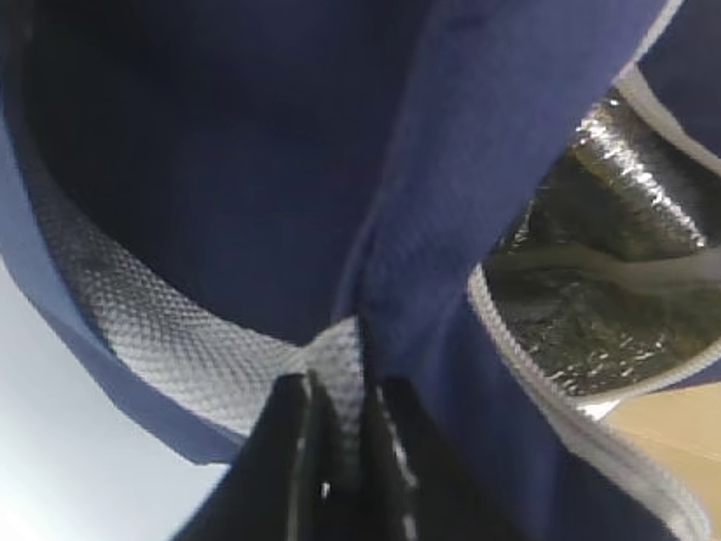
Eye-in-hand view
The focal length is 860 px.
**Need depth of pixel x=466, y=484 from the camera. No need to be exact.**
Depth: 9 centimetres.

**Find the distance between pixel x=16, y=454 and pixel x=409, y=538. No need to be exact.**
Just about 21 centimetres.

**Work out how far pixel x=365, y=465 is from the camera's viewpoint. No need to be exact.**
It's about 10 centimetres away.

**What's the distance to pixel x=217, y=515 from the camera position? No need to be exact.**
Looks like 8 centimetres.

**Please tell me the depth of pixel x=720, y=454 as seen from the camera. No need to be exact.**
It's about 178 centimetres away.

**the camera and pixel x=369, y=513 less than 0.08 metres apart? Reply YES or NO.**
NO

